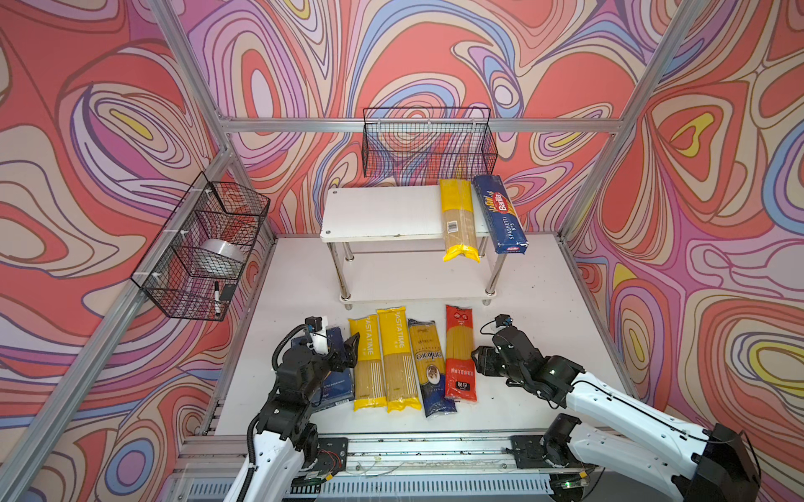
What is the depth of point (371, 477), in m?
0.718
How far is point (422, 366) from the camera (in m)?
0.868
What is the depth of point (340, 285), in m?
0.909
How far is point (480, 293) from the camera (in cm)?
98.9
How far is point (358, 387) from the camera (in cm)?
83.3
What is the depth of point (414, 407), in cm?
80.8
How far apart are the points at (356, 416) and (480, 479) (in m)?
0.336
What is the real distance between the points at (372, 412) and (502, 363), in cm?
36.7
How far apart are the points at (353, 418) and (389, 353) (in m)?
0.192
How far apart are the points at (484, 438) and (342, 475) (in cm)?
36.0
